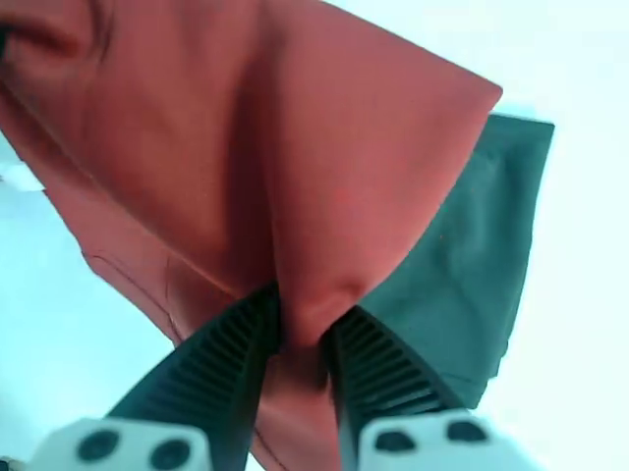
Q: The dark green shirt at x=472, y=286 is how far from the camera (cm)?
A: 26.3 cm
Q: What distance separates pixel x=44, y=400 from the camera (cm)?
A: 25.2 cm
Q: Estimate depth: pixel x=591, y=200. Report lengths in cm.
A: 28.8 cm
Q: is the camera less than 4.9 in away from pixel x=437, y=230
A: no
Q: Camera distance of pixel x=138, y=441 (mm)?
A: 72 mm
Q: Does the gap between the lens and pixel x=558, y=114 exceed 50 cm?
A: no
